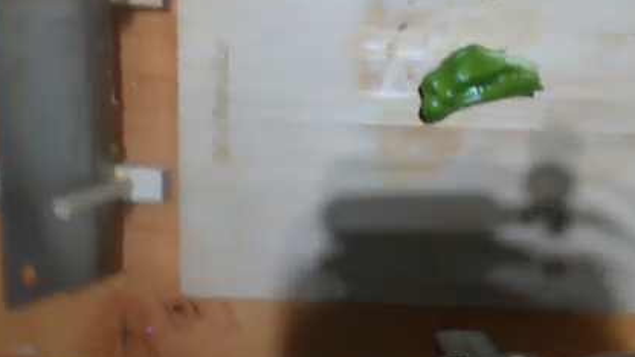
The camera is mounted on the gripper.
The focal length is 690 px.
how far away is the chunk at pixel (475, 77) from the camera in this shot Approximately 38.8 centimetres
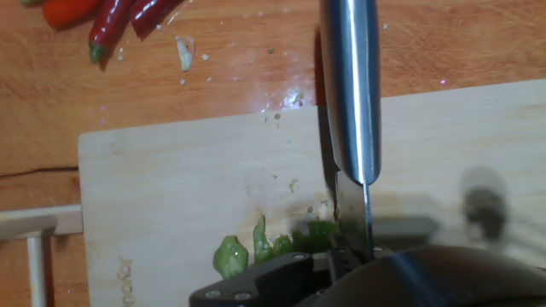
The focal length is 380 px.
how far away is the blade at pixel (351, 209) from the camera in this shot Approximately 17.7 centimetres
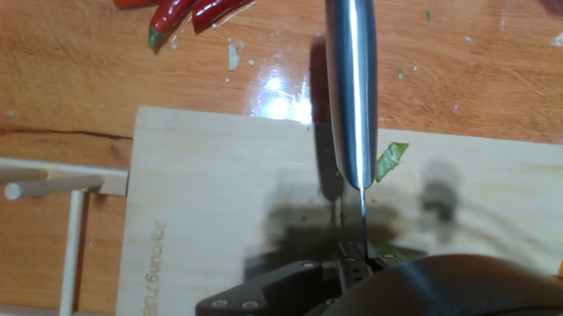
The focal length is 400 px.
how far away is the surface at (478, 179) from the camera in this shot Approximately 29.8 centimetres
